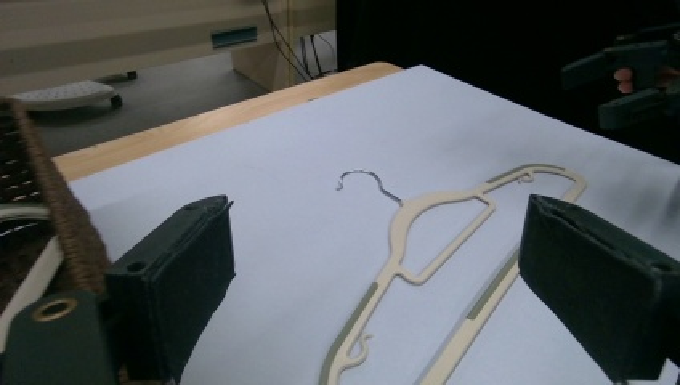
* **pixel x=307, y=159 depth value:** 42.7 centimetres.
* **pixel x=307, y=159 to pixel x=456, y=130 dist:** 22.6 centimetres.
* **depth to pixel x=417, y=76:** 64.7 centimetres.
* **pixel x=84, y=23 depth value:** 112.1 centimetres.
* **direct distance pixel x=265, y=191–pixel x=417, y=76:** 41.3 centimetres.
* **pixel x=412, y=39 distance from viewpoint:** 117.7 centimetres.
